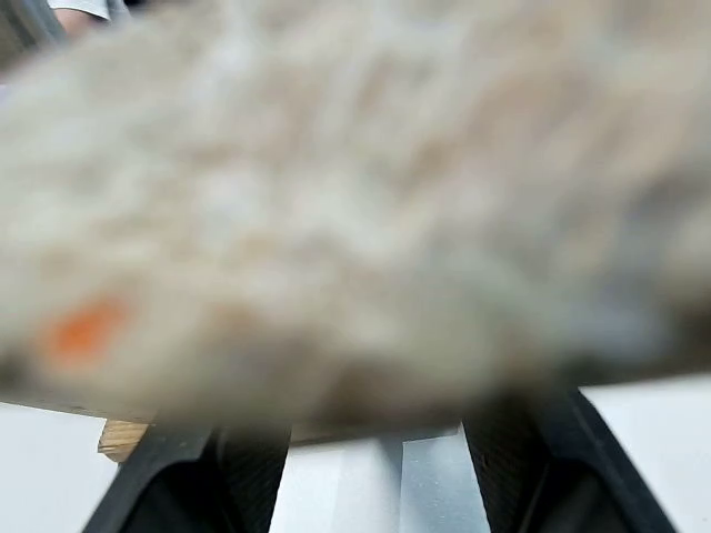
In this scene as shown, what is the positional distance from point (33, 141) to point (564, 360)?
105 mm

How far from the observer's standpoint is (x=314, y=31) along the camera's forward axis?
0.203 ft

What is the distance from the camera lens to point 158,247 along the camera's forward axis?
0.163 feet

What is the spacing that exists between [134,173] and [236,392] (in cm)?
4.1

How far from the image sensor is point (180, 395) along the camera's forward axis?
5.2cm

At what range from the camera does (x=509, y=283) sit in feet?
0.145

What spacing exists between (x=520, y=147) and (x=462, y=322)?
2.6 centimetres

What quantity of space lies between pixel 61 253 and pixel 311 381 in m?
0.045

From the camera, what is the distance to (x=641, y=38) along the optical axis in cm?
5.0

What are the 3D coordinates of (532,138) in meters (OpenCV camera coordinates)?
(0.023, -0.021, 0.048)

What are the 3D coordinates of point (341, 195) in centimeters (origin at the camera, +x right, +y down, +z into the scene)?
(-0.4, -1.3, 4.8)

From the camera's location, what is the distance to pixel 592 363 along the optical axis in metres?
0.047

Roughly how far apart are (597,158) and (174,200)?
6.2 cm

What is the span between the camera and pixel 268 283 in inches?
1.80

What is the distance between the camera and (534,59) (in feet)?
0.170

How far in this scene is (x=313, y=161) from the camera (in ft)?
0.171

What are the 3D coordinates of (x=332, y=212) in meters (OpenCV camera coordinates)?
(-0.005, -0.011, 0.047)

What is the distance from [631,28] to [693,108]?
16mm
